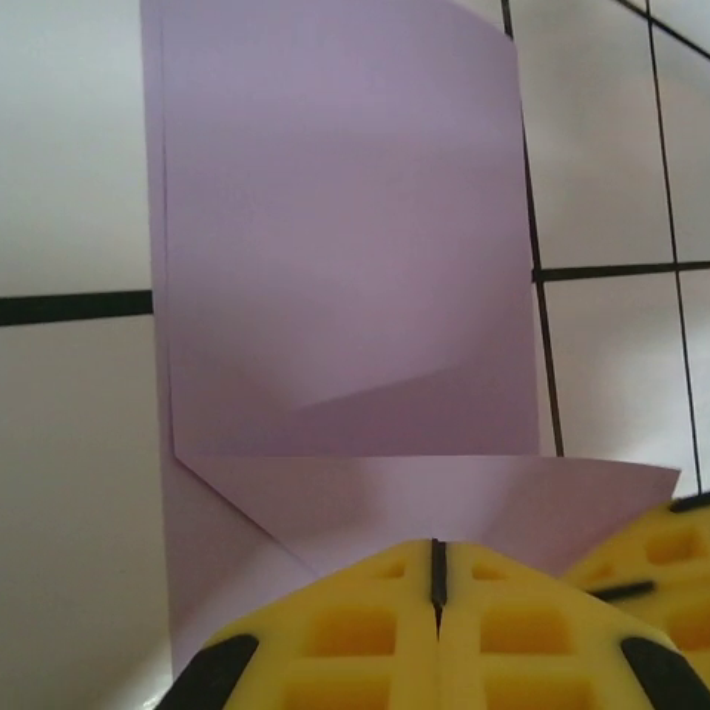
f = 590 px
Q: how far to strafe and how far to raise or lower to aim at the paper at <339, 218>
Use cm.
A: Jog 2.0 cm left and 4.5 cm up.
Q: Distance from the jaw tips to the paper at <339, 218> along the approach axis (cm)?
A: Looks like 5.0 cm.
